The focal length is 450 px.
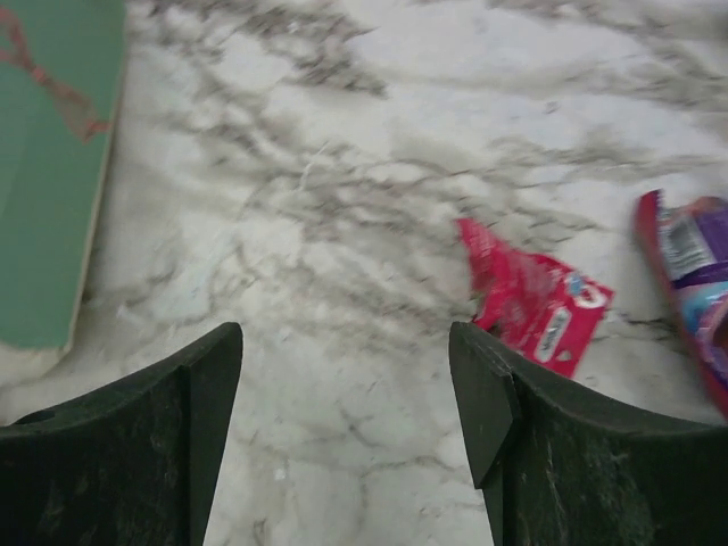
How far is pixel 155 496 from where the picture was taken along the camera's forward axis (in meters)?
0.085

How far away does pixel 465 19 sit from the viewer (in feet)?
0.984

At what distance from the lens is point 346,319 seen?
249mm

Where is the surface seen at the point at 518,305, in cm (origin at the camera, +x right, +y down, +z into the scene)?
(7.0, 1.4, 20.5)

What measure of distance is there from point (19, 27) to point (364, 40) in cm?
19.4

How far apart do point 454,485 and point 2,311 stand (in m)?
0.234

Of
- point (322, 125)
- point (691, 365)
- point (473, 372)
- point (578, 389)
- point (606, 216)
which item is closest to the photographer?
point (578, 389)

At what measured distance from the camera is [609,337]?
0.233m

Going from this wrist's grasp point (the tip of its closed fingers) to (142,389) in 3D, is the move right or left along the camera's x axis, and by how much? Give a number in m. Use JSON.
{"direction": "left", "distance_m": 0.038}

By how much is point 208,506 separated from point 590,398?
96 millimetres

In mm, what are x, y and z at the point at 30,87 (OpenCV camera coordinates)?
(-174, -97, 229)

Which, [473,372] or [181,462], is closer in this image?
[181,462]

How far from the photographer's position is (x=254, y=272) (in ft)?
0.860

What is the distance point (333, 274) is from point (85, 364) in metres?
0.152

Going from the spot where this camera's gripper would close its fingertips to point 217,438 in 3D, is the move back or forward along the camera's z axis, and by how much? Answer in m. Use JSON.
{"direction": "back", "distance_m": 0.027}

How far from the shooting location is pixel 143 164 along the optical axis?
0.290m

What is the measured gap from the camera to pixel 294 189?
10.82 inches

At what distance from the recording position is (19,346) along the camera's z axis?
0.711 ft

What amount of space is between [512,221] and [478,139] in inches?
2.24

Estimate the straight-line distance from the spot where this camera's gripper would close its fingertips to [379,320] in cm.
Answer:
9.9

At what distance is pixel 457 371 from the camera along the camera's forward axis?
13.6 centimetres

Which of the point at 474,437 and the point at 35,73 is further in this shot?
the point at 35,73

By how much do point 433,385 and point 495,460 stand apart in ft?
0.447

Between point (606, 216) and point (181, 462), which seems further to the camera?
point (606, 216)

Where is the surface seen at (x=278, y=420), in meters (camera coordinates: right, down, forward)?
(-0.047, 0.077, 0.237)

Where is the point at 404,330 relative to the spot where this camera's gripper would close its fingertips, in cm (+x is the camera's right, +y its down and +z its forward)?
(2.8, 1.2, 9.5)

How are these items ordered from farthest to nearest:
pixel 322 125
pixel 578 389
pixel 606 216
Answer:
1. pixel 322 125
2. pixel 606 216
3. pixel 578 389
